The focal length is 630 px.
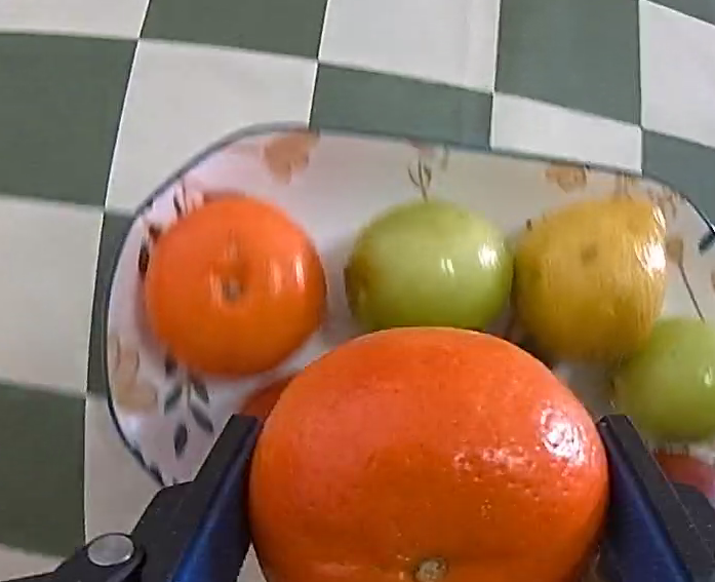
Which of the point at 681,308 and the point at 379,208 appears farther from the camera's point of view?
the point at 681,308

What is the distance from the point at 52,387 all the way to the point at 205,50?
153 millimetres

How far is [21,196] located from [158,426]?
0.112m

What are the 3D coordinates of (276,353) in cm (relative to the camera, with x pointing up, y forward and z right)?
(-2.0, 20.3, -2.6)

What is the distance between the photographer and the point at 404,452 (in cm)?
8.0

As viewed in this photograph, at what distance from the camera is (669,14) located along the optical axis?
0.283m

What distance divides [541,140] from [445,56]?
57 millimetres

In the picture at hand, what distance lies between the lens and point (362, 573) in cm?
7.8

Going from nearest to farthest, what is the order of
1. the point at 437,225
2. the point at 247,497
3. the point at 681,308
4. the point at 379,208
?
1. the point at 247,497
2. the point at 437,225
3. the point at 379,208
4. the point at 681,308

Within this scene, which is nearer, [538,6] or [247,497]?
[247,497]

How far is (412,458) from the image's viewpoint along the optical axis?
79mm

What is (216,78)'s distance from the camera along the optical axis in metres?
0.249

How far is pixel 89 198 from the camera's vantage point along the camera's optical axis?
240 millimetres

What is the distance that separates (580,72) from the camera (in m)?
0.274

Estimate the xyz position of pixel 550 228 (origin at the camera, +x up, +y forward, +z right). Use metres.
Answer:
(0.022, 0.218, 0.069)

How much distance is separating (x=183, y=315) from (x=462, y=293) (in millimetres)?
91

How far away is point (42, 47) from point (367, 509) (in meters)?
0.251

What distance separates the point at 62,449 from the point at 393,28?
0.229 m

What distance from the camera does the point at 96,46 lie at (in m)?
0.241

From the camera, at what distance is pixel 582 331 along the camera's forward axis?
0.685 ft

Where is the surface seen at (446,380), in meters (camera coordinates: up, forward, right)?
(-0.012, 0.085, 0.012)

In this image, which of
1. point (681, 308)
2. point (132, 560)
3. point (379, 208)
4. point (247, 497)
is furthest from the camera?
point (681, 308)

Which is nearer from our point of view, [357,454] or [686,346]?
[357,454]
